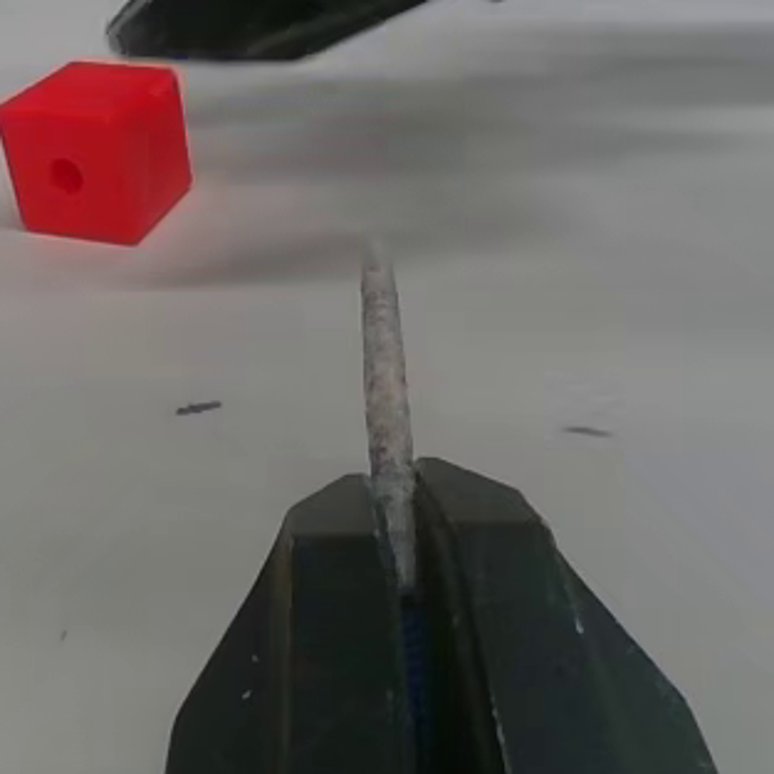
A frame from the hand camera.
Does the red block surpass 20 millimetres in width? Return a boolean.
True
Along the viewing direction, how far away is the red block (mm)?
191 millimetres.
